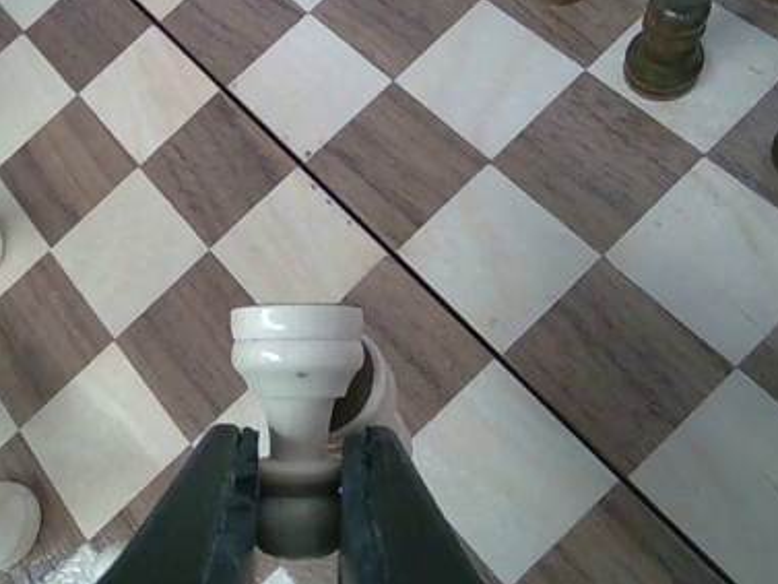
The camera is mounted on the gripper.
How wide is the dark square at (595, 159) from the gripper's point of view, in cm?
I'd say 3.0 centimetres.
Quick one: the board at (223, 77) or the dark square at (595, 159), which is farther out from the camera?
The board lies farther out.
